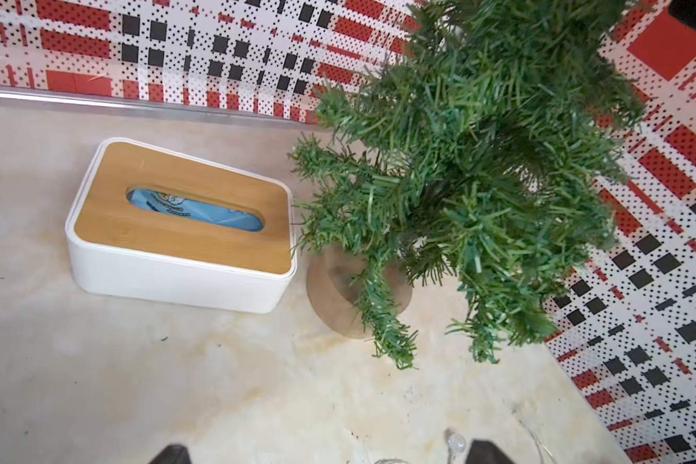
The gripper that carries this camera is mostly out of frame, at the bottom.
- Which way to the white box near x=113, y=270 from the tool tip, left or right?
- Left
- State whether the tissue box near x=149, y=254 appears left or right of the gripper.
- Left
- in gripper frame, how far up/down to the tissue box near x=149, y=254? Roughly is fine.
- 0.03 meters down
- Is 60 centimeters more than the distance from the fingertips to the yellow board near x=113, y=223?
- Yes
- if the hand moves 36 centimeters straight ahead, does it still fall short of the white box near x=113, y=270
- No
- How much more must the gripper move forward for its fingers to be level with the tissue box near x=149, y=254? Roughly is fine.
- 0.18 meters
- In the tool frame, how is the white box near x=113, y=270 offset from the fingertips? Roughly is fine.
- 0.17 meters left, 0.04 meters down, 0.18 meters forward
